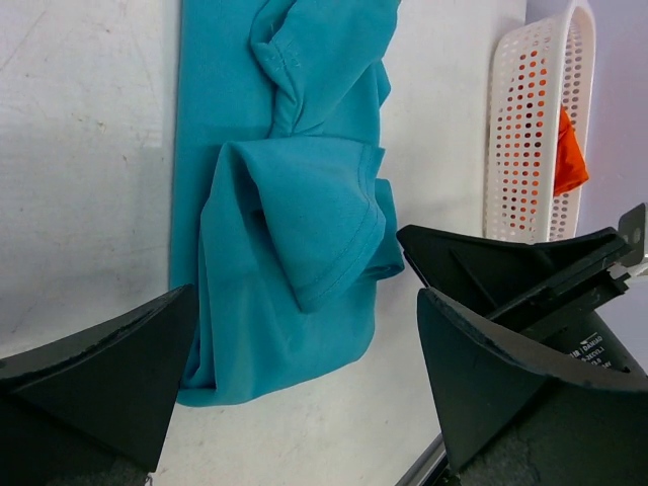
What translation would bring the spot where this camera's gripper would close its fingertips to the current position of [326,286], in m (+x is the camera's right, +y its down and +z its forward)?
(0.007, 0.003, 0.063)

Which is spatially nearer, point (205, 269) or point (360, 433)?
point (205, 269)

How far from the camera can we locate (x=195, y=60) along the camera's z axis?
18.7cm

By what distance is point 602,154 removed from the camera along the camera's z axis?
623mm

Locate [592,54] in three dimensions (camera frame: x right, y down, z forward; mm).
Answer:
(400, -285, 580)

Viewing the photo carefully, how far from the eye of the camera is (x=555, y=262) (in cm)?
22.3

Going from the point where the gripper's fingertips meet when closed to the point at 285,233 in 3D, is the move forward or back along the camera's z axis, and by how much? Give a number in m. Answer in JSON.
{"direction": "forward", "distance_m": 0.046}

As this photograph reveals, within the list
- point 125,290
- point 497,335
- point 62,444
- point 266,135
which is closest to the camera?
point 62,444

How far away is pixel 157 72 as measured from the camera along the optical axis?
18.6cm

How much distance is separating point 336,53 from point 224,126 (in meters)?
0.081

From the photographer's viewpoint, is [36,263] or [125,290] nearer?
[36,263]

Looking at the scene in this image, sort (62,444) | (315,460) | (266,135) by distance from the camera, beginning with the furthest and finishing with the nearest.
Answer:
(315,460)
(266,135)
(62,444)

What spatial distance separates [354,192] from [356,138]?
0.244 feet

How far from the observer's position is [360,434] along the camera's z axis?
0.373 metres

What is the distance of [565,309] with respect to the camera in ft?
0.714

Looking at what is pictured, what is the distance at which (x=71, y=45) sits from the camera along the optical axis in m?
0.158

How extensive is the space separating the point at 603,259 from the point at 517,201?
12.50 inches

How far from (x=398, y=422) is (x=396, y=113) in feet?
1.047

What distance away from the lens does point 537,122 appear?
18.27 inches

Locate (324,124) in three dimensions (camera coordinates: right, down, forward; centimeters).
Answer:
(0.2, -7.5, 24.3)

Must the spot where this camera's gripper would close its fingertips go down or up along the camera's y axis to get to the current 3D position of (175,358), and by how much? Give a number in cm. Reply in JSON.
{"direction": "down", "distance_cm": 1.9}

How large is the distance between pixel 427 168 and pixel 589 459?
1.222ft

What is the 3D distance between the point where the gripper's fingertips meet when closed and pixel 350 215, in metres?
0.073

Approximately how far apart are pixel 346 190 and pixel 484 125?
0.379m

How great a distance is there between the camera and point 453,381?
0.361 feet

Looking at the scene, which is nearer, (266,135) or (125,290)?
(125,290)

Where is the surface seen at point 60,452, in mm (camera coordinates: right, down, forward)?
(-48, 38, 72)
